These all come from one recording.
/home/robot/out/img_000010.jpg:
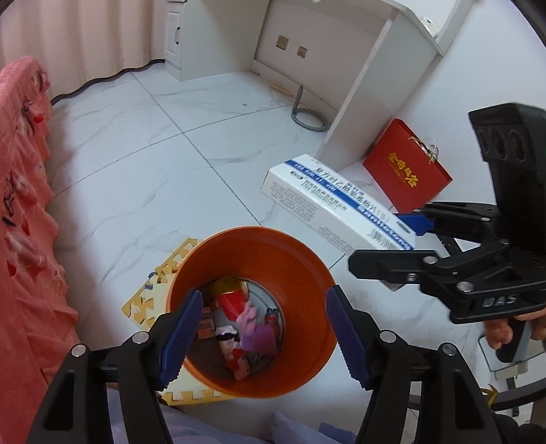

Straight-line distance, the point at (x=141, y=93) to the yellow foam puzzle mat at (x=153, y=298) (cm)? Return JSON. {"estimate_cm": 113.9}
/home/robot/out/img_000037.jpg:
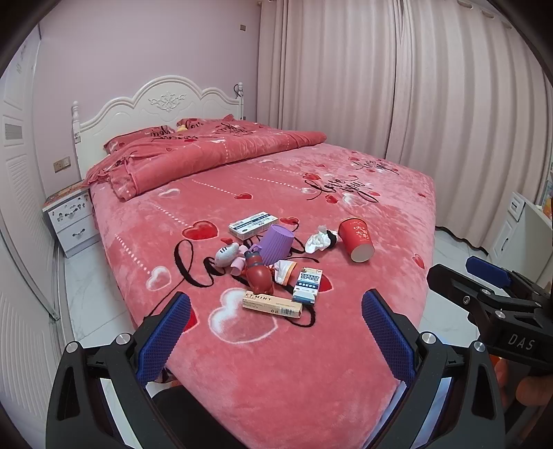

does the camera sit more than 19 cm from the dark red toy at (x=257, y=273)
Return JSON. {"estimate": true}
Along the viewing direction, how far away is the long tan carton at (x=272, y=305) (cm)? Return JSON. {"estimate_cm": 30.2}
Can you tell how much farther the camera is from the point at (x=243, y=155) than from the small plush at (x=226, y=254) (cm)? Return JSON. {"estimate_cm": 71.3}
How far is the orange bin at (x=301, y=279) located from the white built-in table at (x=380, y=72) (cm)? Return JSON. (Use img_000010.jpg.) {"estimate_cm": 58.5}
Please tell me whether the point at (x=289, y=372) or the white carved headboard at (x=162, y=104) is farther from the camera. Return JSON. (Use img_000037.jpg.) {"estimate": "white carved headboard at (x=162, y=104)"}
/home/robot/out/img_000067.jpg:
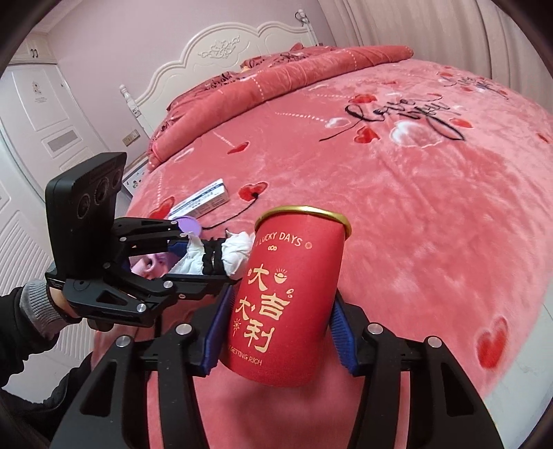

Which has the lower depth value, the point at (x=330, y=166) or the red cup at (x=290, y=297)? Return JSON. {"estimate": "red cup at (x=290, y=297)"}
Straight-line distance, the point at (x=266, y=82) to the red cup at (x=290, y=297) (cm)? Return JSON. {"estimate_cm": 88.4}
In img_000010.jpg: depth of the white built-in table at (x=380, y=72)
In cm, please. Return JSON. {"estimate_cm": 48.3}
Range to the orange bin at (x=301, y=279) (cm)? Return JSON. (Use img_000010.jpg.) {"estimate_cm": 37.4}
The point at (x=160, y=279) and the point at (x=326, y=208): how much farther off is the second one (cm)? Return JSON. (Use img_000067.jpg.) {"estimate_cm": 9.9}
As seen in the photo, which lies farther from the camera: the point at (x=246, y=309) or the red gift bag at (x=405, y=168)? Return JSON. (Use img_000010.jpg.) {"estimate": "red gift bag at (x=405, y=168)"}
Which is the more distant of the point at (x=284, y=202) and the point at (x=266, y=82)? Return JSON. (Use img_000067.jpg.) {"estimate": "point at (x=266, y=82)"}
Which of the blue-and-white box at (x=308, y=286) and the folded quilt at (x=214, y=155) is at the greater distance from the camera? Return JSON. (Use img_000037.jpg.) {"estimate": "folded quilt"}
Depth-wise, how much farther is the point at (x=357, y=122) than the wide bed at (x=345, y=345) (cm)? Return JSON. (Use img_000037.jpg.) {"estimate_cm": 142.3}
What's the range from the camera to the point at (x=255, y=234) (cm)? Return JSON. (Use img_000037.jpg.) {"estimate_cm": 49.2}
